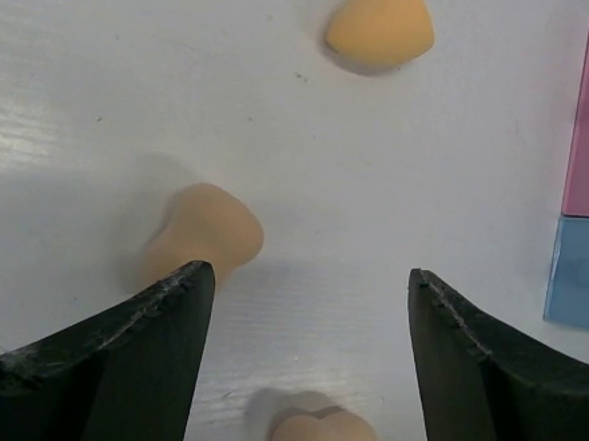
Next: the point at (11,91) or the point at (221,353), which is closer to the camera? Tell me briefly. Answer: The point at (11,91), by the look of it.
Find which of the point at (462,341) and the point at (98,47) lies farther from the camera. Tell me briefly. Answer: It would be the point at (98,47).
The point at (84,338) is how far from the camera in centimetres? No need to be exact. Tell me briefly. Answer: That's 9 centimetres.
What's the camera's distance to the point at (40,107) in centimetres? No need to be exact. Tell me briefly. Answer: That's 20 centimetres.
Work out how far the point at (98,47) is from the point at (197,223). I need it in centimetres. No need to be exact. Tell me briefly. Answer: It comes to 8 centimetres.
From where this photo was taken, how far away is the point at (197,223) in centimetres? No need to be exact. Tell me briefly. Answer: Looks like 20 centimetres.
